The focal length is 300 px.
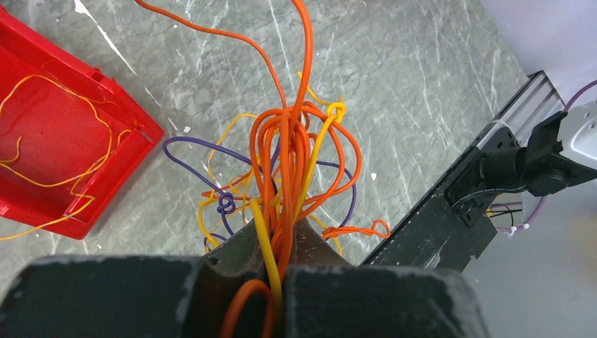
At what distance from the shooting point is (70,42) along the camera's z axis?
0.302 metres

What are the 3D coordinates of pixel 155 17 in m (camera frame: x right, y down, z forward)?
(-0.159, -0.172, 0.338)

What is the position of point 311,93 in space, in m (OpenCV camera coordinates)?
(0.018, -0.098, 0.386)

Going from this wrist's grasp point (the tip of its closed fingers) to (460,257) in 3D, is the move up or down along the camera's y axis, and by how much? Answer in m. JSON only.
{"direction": "down", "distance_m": 0.109}

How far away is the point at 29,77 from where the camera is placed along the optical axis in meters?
0.282

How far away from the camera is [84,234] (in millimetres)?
257

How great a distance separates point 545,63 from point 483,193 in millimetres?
348

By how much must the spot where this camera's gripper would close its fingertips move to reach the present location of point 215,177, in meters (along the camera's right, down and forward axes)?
(-0.085, -0.010, 0.186)

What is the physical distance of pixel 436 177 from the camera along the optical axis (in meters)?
0.457

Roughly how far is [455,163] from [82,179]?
0.493 m

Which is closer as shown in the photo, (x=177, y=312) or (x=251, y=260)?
(x=177, y=312)

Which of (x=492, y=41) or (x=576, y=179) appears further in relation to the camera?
(x=492, y=41)

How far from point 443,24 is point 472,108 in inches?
6.08

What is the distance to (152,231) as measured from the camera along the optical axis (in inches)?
11.96

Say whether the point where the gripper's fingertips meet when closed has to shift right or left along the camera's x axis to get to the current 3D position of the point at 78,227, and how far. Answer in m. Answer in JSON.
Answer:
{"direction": "left", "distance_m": 0.176}

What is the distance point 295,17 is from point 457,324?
0.438 metres

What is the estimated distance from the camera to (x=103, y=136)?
0.976 ft

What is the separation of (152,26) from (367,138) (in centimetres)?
29.6

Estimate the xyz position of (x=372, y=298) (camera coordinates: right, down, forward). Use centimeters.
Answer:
(0.8, 1.3, 3.2)

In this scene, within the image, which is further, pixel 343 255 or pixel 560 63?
pixel 560 63

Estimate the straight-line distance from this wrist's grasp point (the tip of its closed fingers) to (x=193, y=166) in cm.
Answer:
21.0

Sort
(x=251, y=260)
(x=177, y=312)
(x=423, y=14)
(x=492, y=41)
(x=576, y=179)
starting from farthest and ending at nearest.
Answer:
(x=492, y=41) > (x=423, y=14) > (x=576, y=179) > (x=251, y=260) > (x=177, y=312)

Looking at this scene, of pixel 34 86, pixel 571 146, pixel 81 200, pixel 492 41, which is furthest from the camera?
pixel 492 41

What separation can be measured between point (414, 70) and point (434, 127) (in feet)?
0.312

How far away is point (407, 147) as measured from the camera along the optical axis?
0.444m

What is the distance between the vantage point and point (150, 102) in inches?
12.68

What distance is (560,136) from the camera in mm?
358
